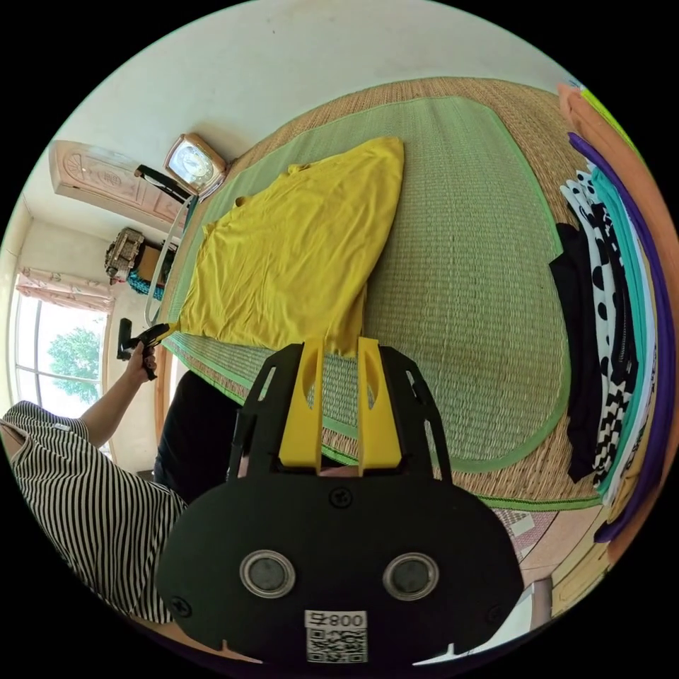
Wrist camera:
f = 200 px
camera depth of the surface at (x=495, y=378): 151 mm
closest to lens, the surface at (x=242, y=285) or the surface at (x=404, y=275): The surface at (x=404, y=275)
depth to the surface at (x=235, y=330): 355 mm
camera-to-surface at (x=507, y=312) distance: 153 mm
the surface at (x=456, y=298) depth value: 182 mm
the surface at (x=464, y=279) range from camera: 180 mm
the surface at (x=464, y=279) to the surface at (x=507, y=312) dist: 57 mm
